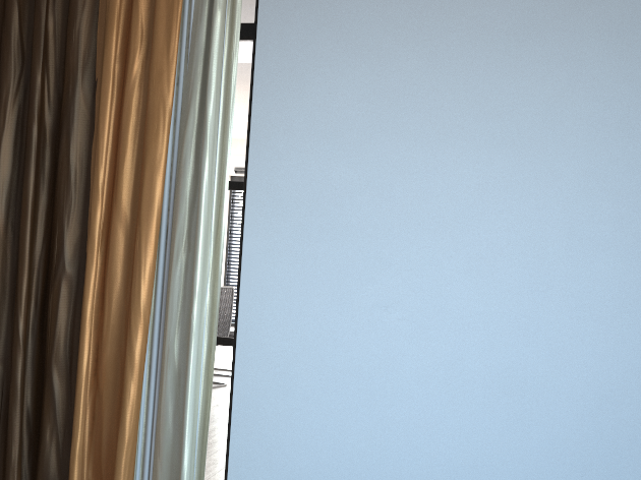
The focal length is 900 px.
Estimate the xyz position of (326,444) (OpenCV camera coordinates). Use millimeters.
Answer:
(15, 601, 2656)

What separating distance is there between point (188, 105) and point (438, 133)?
0.74 metres

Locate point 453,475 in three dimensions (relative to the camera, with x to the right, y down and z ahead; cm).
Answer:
(37, 66, 258)

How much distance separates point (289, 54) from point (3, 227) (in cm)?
102

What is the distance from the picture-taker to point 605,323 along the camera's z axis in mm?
2515

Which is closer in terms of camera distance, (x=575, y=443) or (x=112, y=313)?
(x=575, y=443)

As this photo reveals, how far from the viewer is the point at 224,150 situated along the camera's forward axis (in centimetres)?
267

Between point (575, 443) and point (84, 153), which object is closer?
point (575, 443)

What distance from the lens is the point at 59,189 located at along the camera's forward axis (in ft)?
8.91

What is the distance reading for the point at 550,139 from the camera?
2555 millimetres

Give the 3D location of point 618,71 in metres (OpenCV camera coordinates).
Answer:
(0.81, -0.46, 2.53)

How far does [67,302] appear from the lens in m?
2.71

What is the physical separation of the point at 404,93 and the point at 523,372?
861mm

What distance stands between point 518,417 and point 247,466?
2.63 ft

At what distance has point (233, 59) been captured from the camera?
2680 millimetres

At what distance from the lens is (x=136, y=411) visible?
2630 millimetres

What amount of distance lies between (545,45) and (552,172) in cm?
36

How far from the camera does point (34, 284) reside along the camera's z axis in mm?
2756

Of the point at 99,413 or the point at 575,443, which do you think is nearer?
the point at 575,443

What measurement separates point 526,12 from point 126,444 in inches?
66.3

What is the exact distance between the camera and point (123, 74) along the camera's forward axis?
2.73 meters
